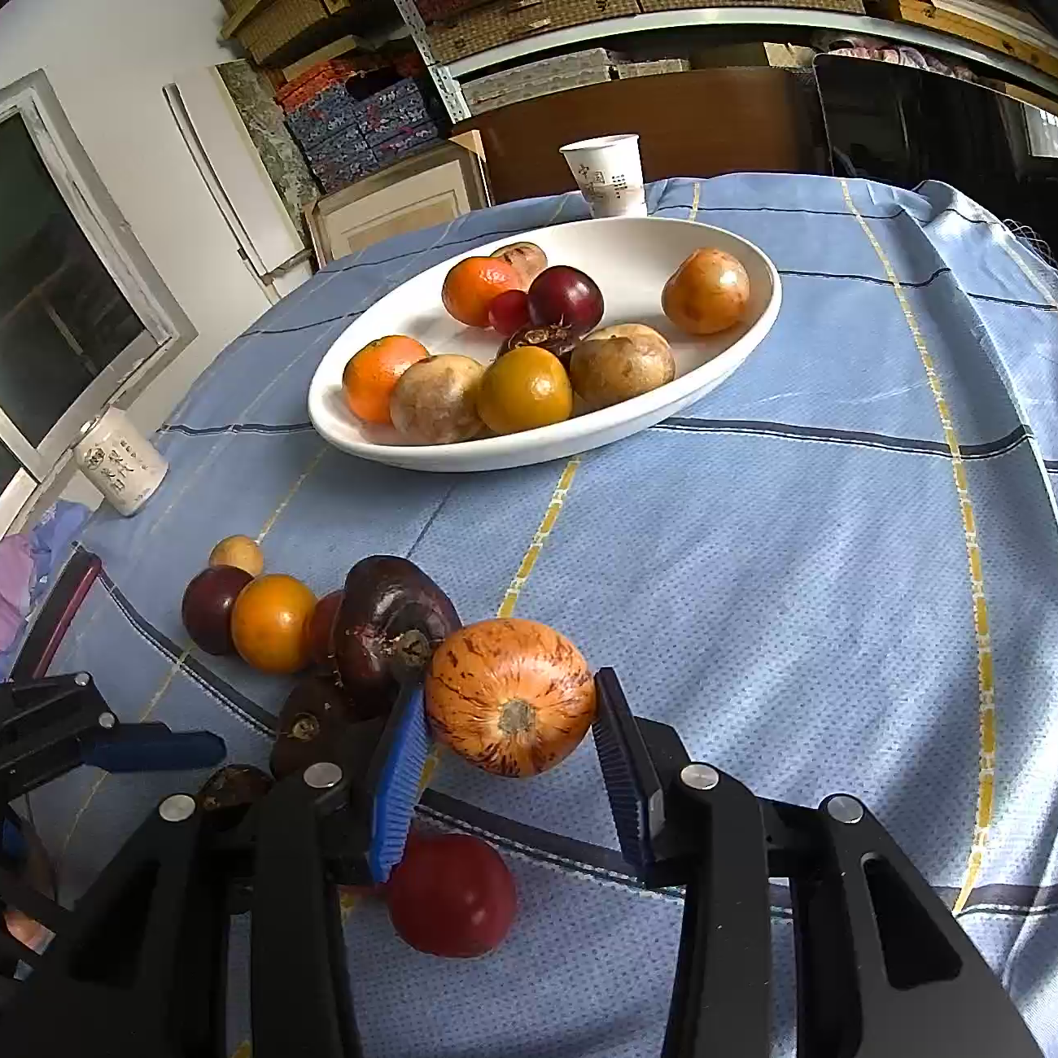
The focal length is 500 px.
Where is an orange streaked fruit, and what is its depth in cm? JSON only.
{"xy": [510, 696], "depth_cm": 10.5}
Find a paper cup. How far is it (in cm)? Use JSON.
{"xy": [604, 176], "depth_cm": 34.4}
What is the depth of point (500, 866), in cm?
10.2
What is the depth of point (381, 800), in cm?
7.3
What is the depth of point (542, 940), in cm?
10.0
